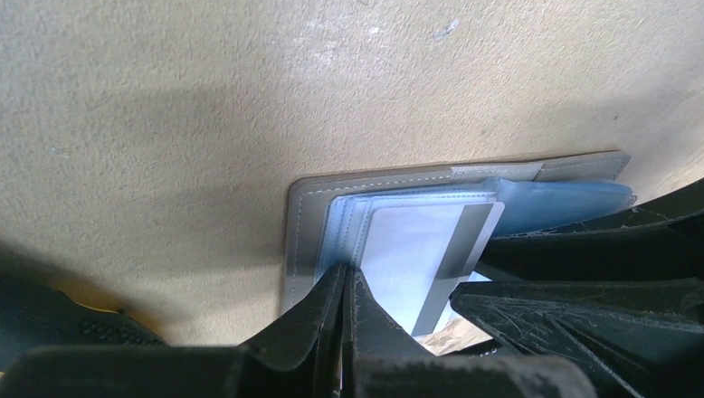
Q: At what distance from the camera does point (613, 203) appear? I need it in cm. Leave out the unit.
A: 18.0
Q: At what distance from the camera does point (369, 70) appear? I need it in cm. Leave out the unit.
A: 10.3
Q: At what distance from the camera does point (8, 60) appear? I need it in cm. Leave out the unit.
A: 7.5
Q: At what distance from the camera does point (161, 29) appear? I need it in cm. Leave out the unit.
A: 8.0
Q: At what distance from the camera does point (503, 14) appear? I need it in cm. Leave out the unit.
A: 10.6
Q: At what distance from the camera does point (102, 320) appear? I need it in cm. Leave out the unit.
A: 11.5
